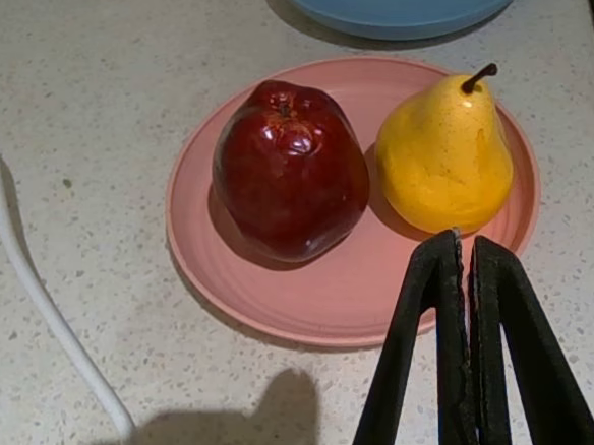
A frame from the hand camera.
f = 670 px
closer to camera: the pink plate @ (x=320, y=302) or the red apple @ (x=289, y=157)?
A: the red apple
B: the pink plate
Answer:
A
The red apple @ (x=289, y=157) — how wide is it in reality?
A: 0.7 inches
B: 2.7 inches
C: 1.1 inches
D: 1.7 inches
Answer:
B
From where this photo was taken, how far away is the yellow pear @ (x=442, y=149)?
A: 6.0 inches
B: 12.3 inches
C: 24.9 inches
Answer:
B
